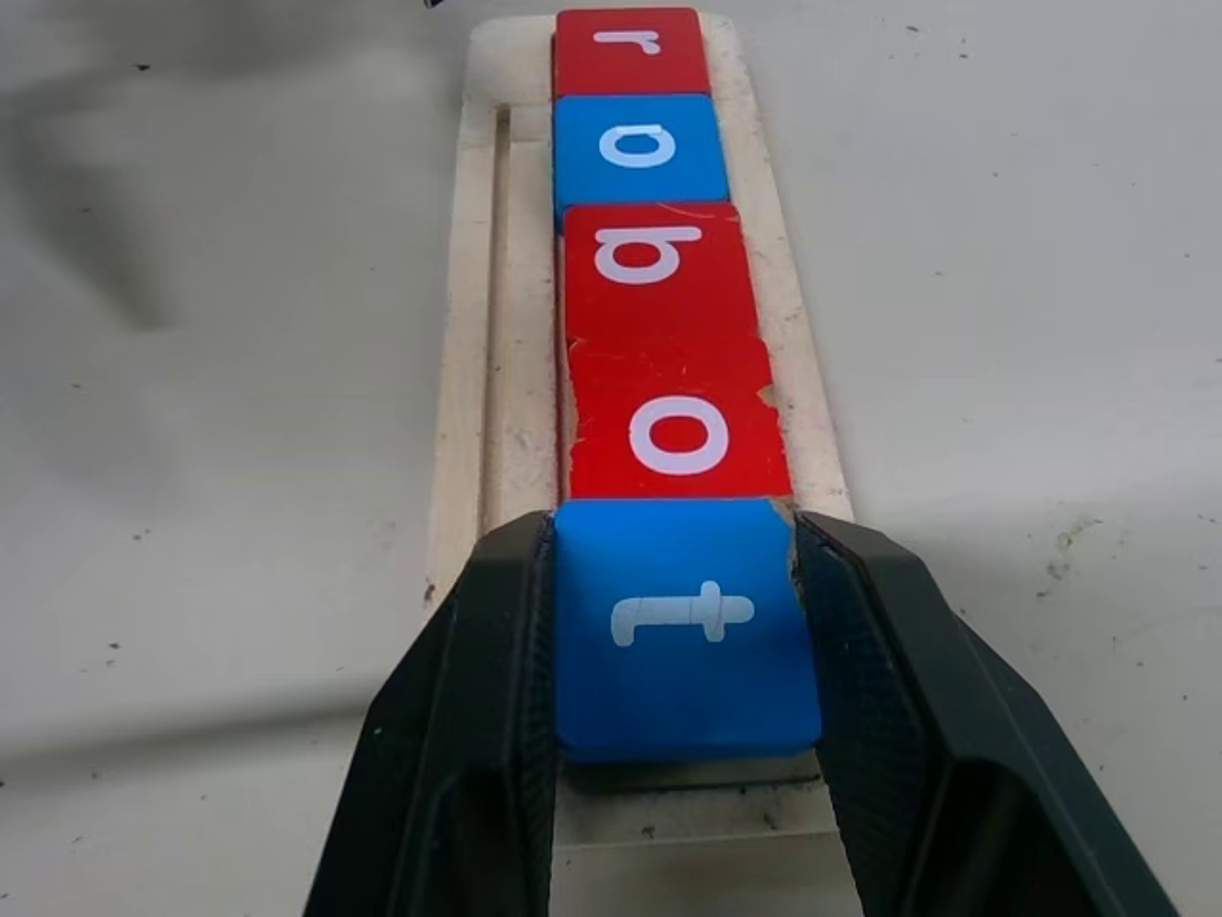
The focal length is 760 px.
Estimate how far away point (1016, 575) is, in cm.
10.6
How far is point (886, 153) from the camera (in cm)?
15.1
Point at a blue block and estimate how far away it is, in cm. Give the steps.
Position in the image: (669, 679)
Opposite edges: (685, 502), (688, 759)
Size in the image = sqrt((688 - 685)**2 + (759 - 502)**2) = 257 px
True size ~ 3.0 cm
Distance = focal length * true size / size in the image = 760 * 3.0 / 257 = 8.9 cm
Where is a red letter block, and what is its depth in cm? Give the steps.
Position in the image: (613, 52)
Opposite edges: (555, 53), (702, 49)
Size in the image = sqrt((702 - 555)**2 + (53 - 49)**2) = 147 px
True size ~ 3.0 cm
Distance = focal length * true size / size in the image = 760 * 3.0 / 147 = 15.5 cm
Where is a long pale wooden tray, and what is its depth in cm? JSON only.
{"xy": [493, 472], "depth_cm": 11.5}
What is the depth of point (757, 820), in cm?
8.9
